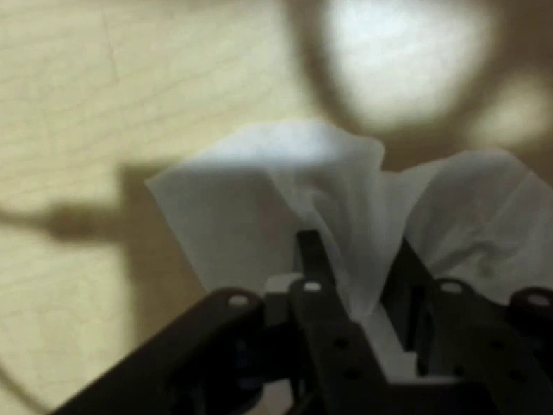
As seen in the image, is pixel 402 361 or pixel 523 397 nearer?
pixel 523 397

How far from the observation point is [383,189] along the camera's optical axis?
16.1 centimetres

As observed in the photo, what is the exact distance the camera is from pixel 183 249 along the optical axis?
179 mm

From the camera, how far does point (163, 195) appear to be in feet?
0.577

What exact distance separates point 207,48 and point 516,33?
0.307 feet

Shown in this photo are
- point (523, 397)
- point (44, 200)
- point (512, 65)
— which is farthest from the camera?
point (44, 200)

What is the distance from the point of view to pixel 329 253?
0.163 m

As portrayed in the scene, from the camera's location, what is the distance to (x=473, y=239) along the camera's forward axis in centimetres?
16.6

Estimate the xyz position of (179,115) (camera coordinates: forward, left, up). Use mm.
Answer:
(170, 32, 30)

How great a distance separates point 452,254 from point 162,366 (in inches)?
4.20

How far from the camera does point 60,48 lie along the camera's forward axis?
0.168 meters

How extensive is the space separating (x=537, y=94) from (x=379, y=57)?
4.9 cm

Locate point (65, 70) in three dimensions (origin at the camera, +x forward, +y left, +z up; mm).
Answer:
(169, 70, 45)

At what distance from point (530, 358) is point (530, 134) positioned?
0.091 m

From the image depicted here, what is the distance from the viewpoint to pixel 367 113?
0.165m

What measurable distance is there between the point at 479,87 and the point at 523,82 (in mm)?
13

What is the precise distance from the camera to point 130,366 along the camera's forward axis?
97mm

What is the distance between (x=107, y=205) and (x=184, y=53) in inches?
2.29

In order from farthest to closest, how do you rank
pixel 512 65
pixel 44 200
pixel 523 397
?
pixel 44 200 > pixel 512 65 > pixel 523 397

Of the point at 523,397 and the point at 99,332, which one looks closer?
the point at 523,397

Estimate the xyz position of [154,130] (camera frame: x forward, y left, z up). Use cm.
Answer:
(17.1, 4.1, 2.6)

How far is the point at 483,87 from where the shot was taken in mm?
162
